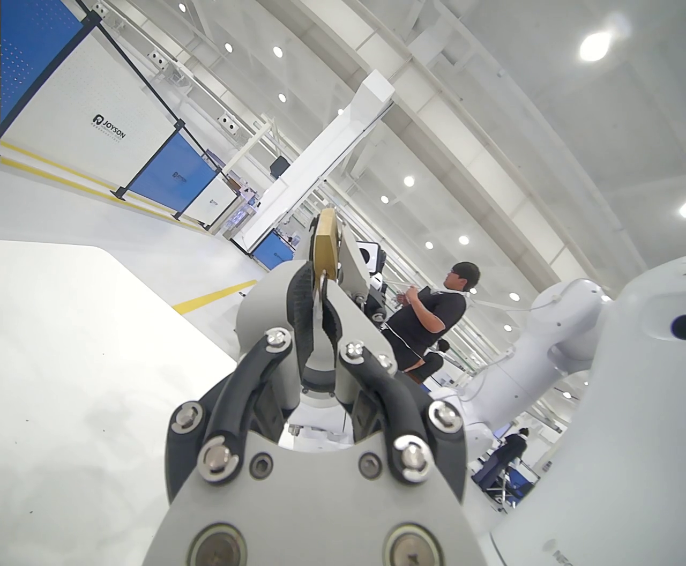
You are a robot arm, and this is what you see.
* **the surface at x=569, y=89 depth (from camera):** 4.83 m
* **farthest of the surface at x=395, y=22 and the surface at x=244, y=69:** the surface at x=244, y=69
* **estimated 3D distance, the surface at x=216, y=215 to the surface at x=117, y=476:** 5.50 m
